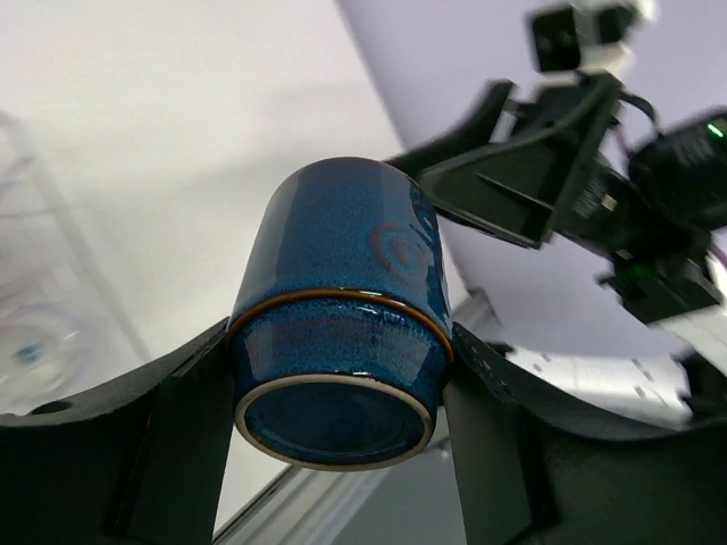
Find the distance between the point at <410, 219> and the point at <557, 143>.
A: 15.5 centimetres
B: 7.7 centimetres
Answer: A
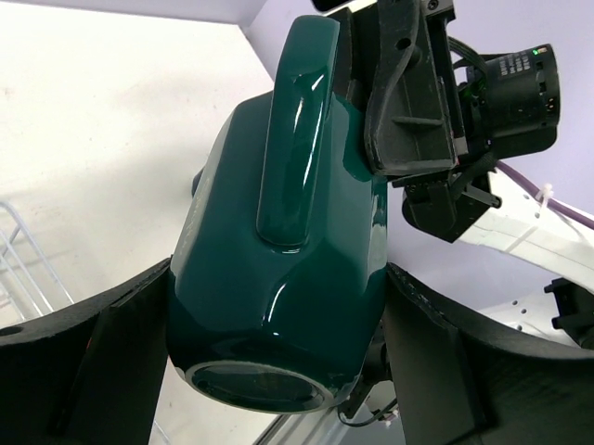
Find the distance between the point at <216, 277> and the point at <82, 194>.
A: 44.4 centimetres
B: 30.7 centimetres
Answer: A
